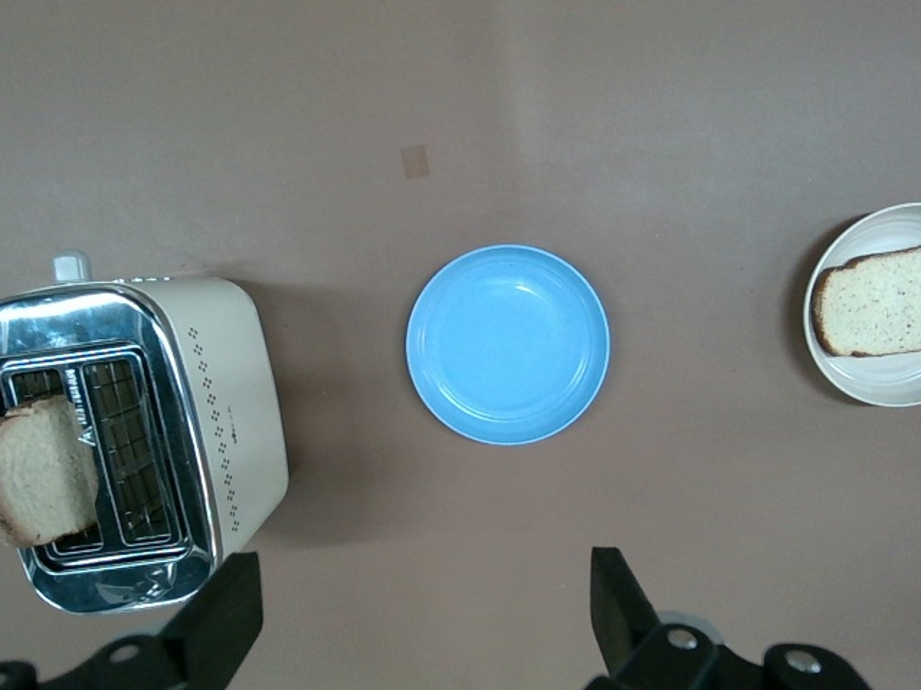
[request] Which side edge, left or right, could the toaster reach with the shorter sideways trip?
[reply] left
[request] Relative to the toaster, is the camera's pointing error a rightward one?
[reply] yes
